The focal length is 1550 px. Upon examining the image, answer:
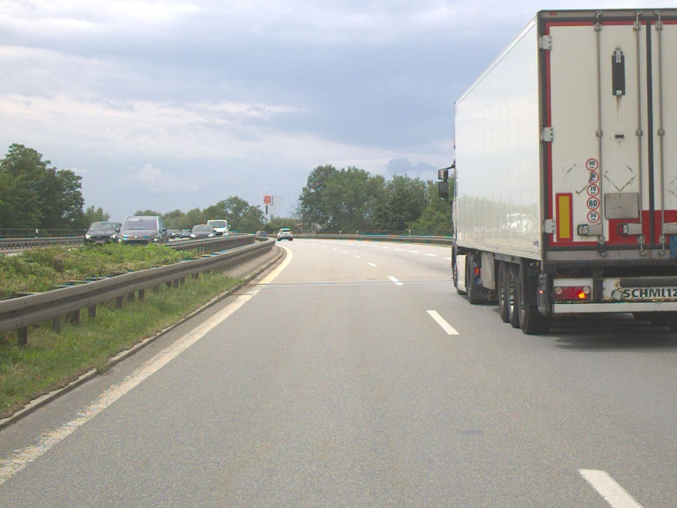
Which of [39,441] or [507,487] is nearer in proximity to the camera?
[507,487]

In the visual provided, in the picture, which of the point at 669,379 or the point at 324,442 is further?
the point at 669,379

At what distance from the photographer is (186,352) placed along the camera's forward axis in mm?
19690

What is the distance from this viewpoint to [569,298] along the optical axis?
55.9 feet

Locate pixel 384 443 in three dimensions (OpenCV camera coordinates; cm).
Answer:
(34, 138, 1138)

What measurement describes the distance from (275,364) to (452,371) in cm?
226

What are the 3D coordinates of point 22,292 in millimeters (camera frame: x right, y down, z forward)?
(-3436, 414, 16843)

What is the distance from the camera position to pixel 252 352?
64.6 ft

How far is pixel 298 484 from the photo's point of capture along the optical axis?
376 inches

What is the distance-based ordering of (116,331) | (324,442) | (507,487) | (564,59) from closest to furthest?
(507,487) → (324,442) → (564,59) → (116,331)

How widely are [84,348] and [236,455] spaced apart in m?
7.19

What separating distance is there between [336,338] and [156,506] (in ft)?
43.9

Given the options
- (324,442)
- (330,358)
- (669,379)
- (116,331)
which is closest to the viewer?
(324,442)

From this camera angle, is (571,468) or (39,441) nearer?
(571,468)

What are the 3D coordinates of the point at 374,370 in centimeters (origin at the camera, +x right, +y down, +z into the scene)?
(40, 128, 1713)

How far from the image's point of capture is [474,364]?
17.5 metres

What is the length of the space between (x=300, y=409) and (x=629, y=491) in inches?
191

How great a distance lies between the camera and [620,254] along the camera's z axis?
55.5 ft

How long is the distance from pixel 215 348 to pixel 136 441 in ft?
29.5

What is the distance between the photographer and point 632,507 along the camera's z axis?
8708 millimetres

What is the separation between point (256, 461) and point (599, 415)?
369 centimetres

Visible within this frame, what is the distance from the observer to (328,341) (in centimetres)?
2136

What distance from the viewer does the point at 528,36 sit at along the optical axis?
1696 centimetres
